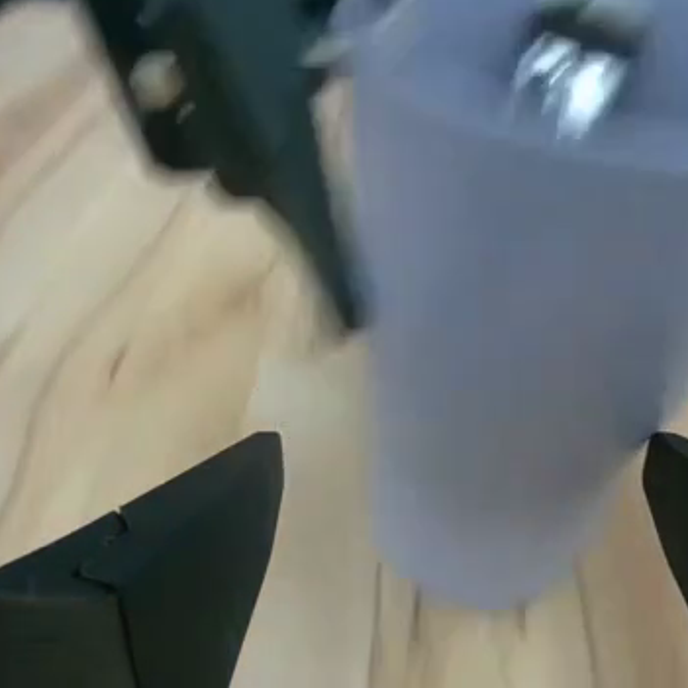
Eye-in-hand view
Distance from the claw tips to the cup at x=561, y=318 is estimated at 3 cm.
